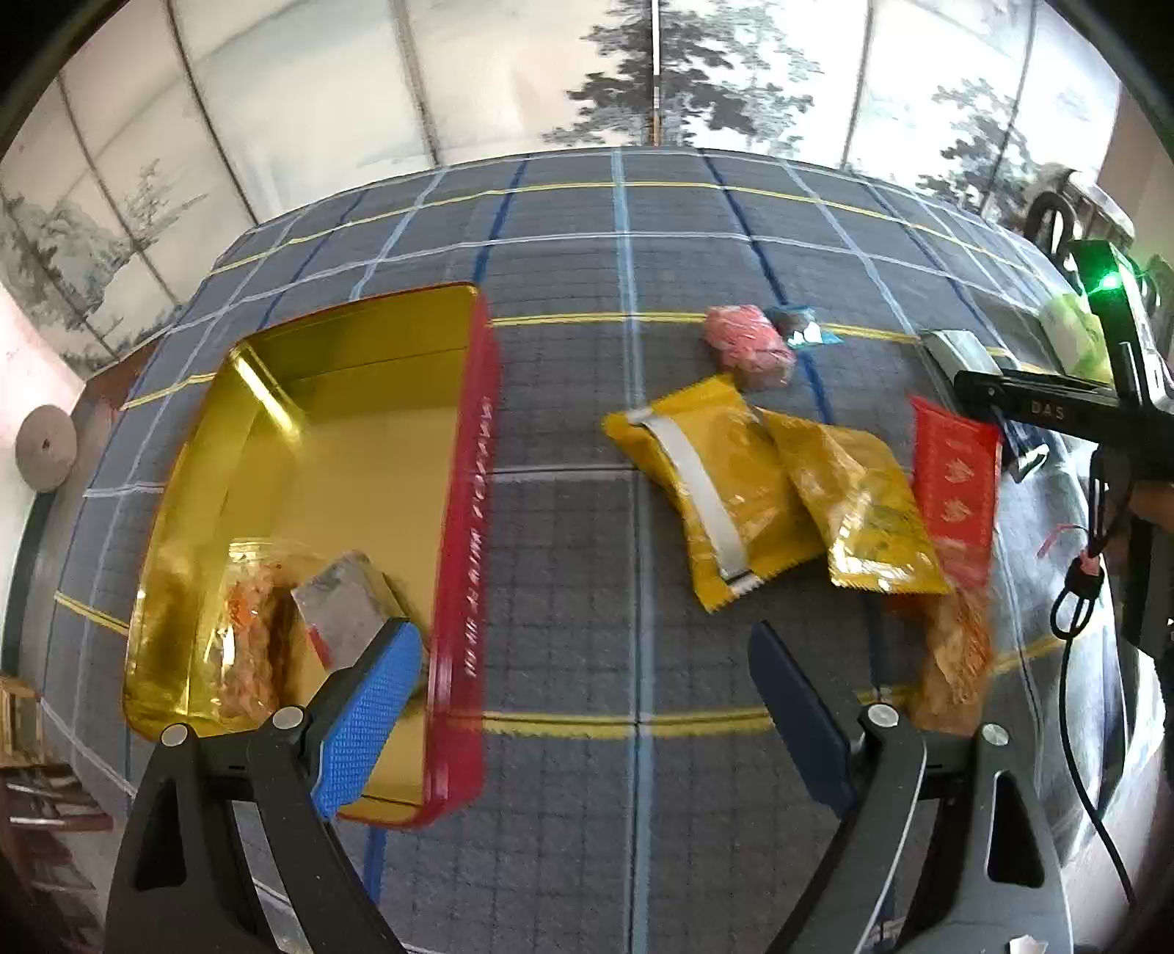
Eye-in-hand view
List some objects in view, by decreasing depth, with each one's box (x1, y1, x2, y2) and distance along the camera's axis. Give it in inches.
1. red and gold box: [123, 284, 500, 826], 9.0 in
2. small blue packet: [763, 305, 842, 350], 8.4 in
3. red snack packet: [703, 305, 796, 388], 8.2 in
4. yellow snack packet: [603, 376, 825, 612], 6.6 in
5. red snack packet: [911, 396, 1002, 591], 6.4 in
6. clear plastic snack packet: [205, 540, 321, 726], 6.2 in
7. yellow snack packet: [762, 410, 950, 594], 5.5 in

